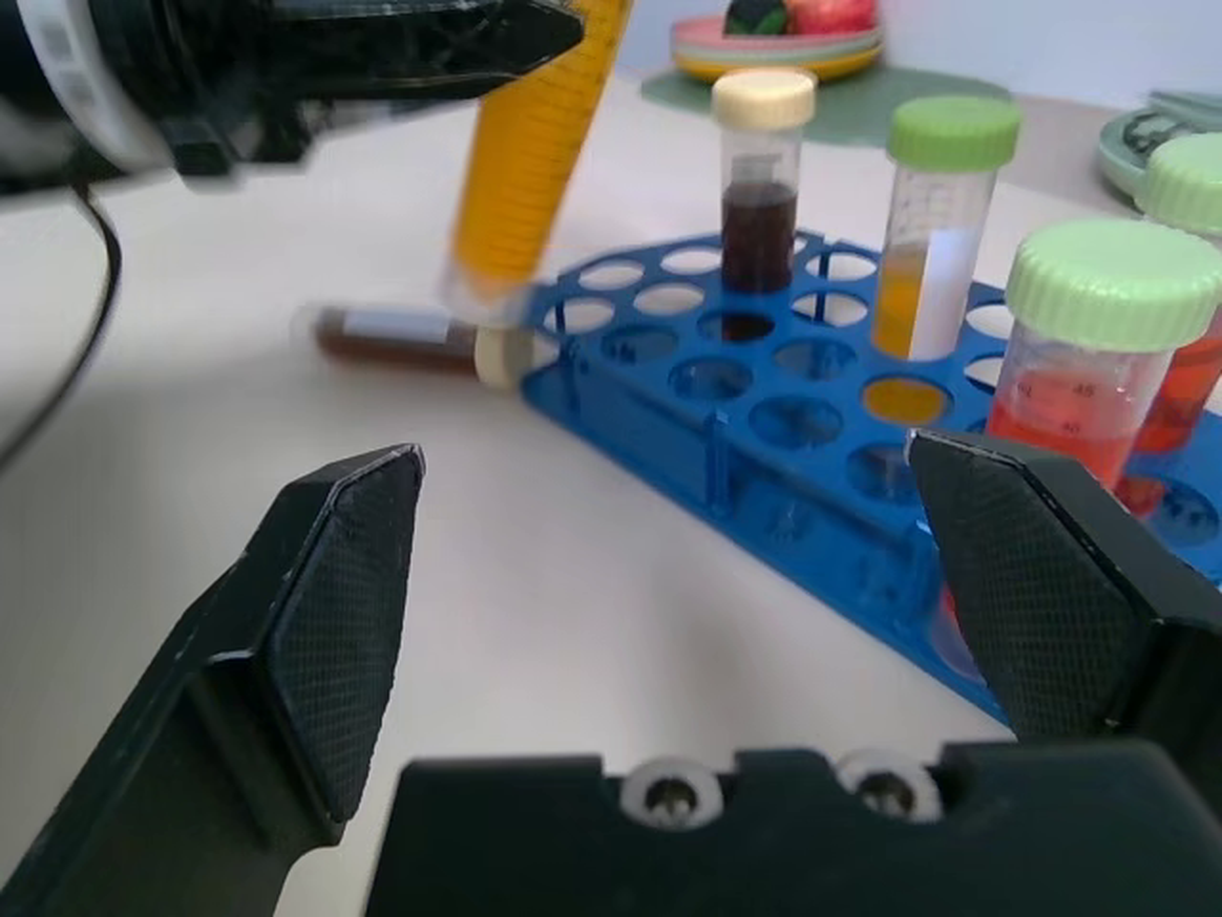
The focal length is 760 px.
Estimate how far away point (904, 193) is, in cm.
22.0
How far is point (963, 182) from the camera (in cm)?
20.6
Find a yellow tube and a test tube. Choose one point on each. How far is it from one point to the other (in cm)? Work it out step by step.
Yellow tube: at (531, 128), depth ≈ 19.4 cm
Test tube: at (1104, 295), depth ≈ 13.1 cm
Difference in the image plane ≈ 12.0 cm
Depth difference = 19.4 − 13.1 = 6.3 cm
Total distance = √(difference in the image plane² + depth difference²) = √(12.0² + 6.3²) = 13.6 cm
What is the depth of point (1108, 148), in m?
0.444
